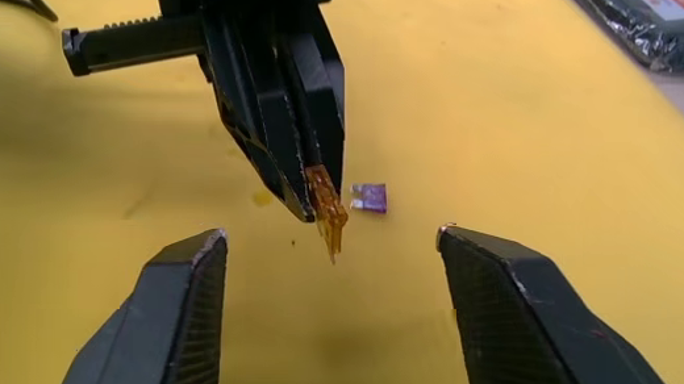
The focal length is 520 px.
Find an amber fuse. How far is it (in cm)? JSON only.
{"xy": [328, 216], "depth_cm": 14.4}
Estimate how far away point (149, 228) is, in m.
0.236
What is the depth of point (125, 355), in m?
0.063
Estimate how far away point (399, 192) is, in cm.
27.8
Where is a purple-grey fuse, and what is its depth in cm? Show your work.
Pixel: (370, 196)
Opposite edges: (351, 198), (386, 198)
Apparent span = 386 − 351 = 35 px
True span ≈ 1.8 cm
Distance = focal length × true span ÷ apparent span = 520 × 1.8 ÷ 35 = 26.7 cm
